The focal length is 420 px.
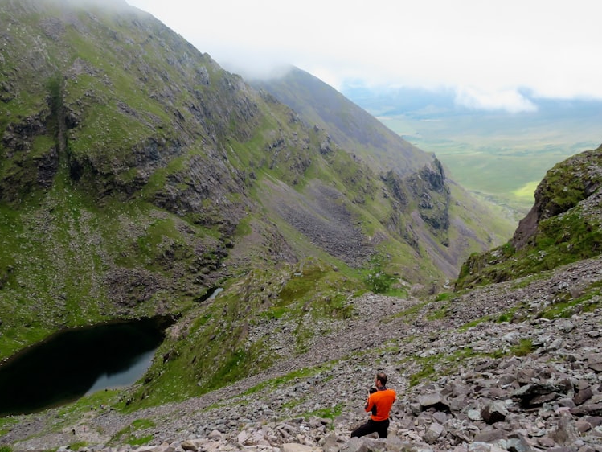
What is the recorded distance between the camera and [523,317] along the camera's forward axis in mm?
29032

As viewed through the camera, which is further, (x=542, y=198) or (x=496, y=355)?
(x=542, y=198)

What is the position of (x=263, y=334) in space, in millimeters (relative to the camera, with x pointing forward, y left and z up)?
(57823, 5015, -14907)

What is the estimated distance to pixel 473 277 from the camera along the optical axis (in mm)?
52175

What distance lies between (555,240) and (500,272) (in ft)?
23.0

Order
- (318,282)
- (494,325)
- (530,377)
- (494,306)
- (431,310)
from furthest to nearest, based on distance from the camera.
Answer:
(318,282) > (431,310) > (494,306) > (494,325) > (530,377)

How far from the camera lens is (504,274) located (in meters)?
45.5

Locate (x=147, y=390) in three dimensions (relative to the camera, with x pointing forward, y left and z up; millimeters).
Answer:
(67628, 23655, -25602)

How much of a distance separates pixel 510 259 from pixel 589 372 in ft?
123

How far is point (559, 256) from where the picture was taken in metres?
41.6

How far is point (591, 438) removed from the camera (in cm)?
1069

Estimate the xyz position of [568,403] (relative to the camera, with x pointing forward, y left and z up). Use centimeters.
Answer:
(1358, -917, -609)

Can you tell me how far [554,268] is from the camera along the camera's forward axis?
4079cm

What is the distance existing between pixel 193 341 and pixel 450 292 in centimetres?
4358

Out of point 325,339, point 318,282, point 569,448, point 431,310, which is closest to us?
point 569,448

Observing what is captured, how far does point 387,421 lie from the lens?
15.7 m

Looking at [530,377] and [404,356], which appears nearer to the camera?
[530,377]

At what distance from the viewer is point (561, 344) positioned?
19.8 m

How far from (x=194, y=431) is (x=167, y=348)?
175 ft

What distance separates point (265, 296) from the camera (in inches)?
2683

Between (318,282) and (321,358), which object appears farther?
(318,282)

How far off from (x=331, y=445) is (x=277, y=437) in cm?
377

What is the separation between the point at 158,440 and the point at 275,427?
20378 millimetres
